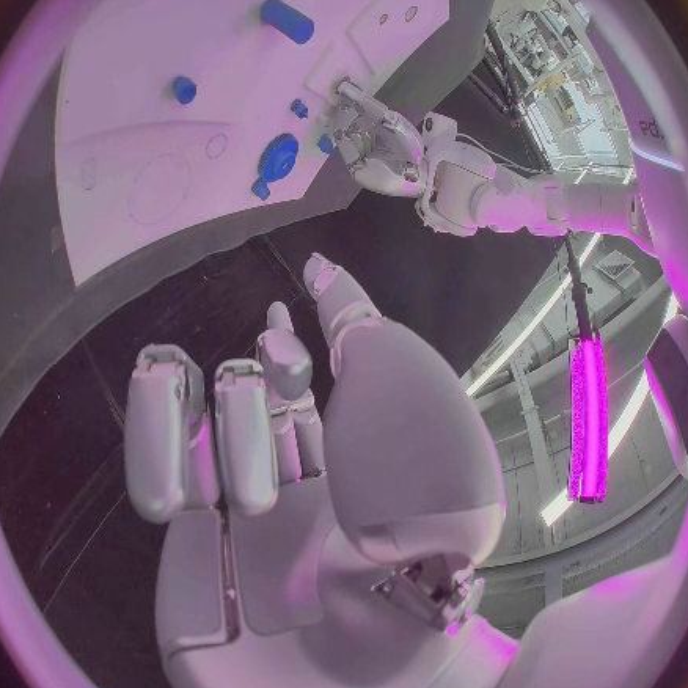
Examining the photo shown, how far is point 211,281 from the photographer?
0.709 metres

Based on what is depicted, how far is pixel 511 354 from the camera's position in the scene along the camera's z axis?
1950 millimetres

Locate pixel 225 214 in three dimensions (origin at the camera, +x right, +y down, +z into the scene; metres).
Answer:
(-0.161, -0.144, 0.243)

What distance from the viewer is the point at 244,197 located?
250mm

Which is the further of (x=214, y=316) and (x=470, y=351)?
(x=470, y=351)

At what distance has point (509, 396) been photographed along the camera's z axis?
216.0 centimetres

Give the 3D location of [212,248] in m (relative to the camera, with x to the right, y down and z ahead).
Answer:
(-0.203, -0.120, 0.279)

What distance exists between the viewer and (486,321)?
43.84 inches

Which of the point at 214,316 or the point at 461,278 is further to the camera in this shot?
the point at 461,278

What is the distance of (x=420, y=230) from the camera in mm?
930

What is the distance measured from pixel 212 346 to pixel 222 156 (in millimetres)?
634

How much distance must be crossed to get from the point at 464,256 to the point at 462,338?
1.244 feet

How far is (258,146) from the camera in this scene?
195mm

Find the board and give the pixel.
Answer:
[143,123]

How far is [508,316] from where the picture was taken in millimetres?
1106

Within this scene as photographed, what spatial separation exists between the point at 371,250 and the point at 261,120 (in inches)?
33.36

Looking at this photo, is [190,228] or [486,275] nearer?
[190,228]

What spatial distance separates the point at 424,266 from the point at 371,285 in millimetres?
284
